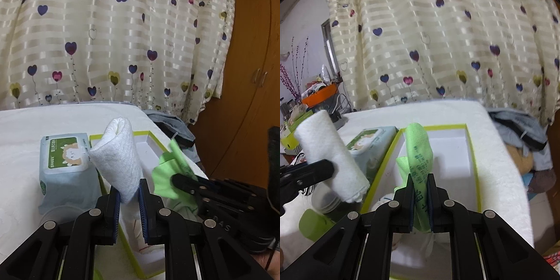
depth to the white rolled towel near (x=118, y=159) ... 9.1 centimetres.
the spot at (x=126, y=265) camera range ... 14.6 centimetres.
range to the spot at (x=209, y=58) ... 74.6 centimetres.
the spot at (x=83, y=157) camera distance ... 20.2 centimetres.
